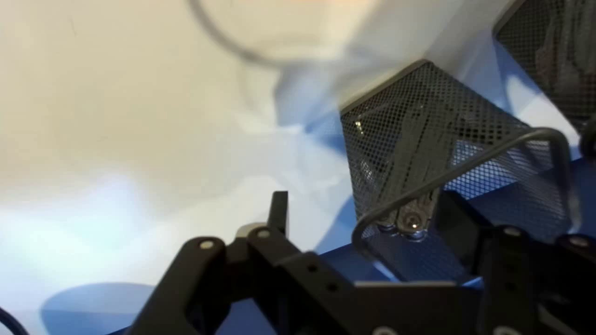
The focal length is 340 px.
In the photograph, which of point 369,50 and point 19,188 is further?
point 19,188

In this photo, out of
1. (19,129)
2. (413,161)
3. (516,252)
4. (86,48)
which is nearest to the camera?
(516,252)

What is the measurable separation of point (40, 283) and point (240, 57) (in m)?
0.299

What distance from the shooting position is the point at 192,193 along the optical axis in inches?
10.62

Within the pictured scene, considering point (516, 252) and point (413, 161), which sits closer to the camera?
point (516, 252)

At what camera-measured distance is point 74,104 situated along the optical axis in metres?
0.210

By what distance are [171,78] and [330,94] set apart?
0.100 m

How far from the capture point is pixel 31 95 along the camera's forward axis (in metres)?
0.204

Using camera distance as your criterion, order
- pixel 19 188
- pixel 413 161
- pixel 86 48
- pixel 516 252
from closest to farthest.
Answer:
pixel 516 252 < pixel 413 161 < pixel 86 48 < pixel 19 188

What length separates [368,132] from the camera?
7.97 inches

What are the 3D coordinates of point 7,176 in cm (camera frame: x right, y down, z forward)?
(-20.5, 0.5, 24.0)

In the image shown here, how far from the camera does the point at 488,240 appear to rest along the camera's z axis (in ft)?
0.381

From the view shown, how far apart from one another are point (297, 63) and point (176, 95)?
78 mm

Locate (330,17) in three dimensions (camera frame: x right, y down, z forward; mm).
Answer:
(17, -86, 194)

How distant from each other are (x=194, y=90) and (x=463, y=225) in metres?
0.168

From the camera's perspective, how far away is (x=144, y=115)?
22.1cm

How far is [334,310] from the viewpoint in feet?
0.250

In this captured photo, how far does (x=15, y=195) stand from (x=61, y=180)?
0.038m

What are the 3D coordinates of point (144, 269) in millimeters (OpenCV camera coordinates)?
(-149, 96, 328)

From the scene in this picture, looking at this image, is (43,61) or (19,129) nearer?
(43,61)

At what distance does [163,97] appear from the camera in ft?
0.702

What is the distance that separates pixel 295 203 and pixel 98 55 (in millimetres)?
174

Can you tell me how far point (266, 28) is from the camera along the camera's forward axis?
194mm
